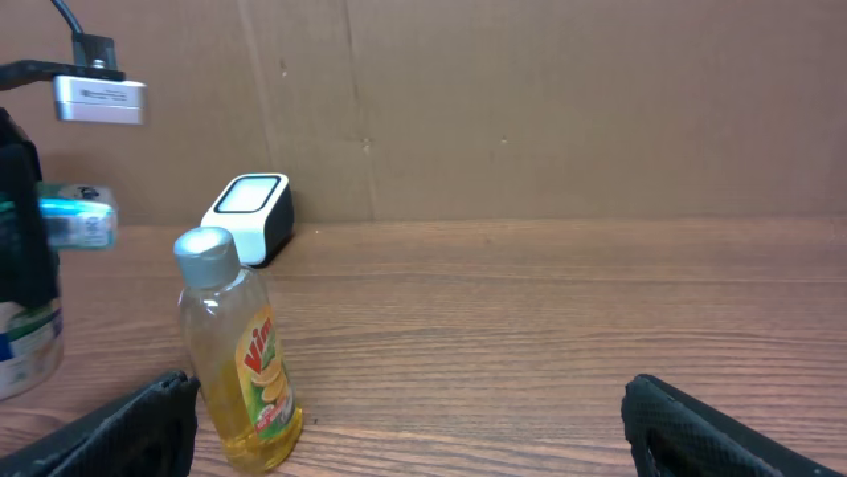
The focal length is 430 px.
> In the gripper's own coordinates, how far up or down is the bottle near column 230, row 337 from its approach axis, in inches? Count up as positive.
-3.3
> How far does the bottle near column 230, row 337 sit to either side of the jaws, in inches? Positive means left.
+4.3
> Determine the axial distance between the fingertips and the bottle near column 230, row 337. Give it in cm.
12.9
